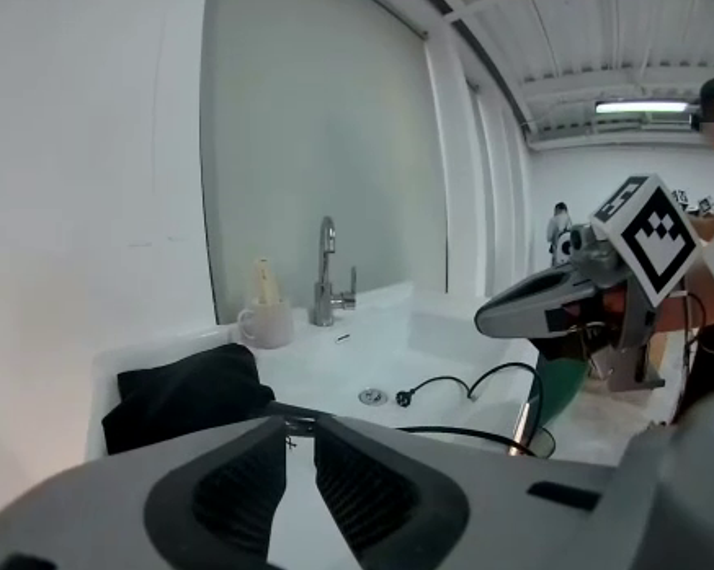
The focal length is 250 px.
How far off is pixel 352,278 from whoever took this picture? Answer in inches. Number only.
24.8

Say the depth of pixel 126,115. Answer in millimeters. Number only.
280

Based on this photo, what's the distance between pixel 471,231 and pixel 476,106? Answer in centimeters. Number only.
165.3

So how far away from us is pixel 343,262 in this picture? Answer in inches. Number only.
36.9

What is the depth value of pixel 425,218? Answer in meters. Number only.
1.436

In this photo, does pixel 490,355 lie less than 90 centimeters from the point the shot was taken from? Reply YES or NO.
YES

